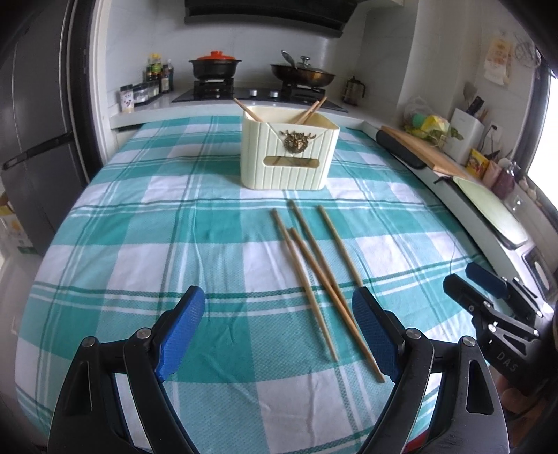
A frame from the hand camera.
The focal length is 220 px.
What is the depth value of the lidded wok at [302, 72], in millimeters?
740 millimeters
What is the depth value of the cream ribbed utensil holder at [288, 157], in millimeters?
341 millimeters
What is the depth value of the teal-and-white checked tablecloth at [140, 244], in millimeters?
253 millimeters
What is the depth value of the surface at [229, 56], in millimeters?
726 millimeters
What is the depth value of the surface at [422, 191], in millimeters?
490 millimeters
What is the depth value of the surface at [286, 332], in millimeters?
202 millimeters
